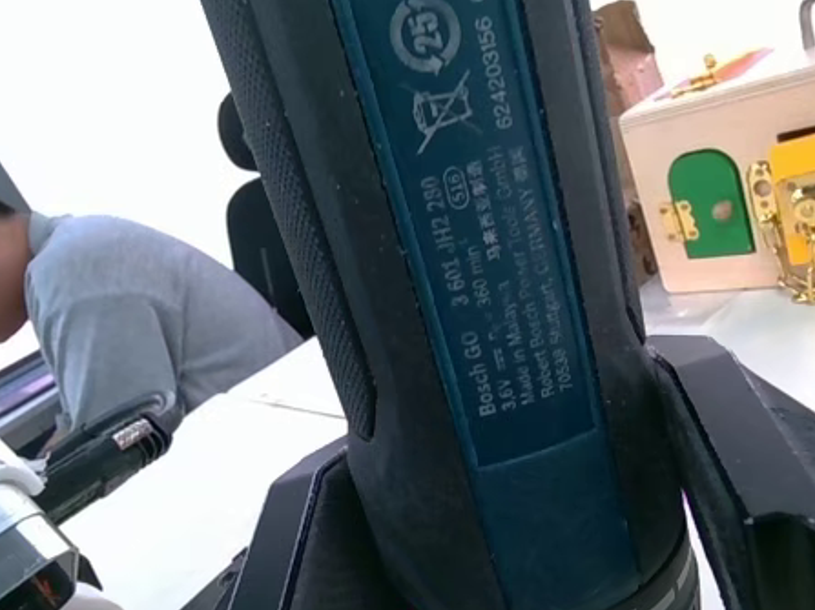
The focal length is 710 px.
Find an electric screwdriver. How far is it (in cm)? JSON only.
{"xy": [420, 97], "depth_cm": 5.9}
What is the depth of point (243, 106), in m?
0.062
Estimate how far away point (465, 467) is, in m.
0.068
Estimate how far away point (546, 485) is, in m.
0.070
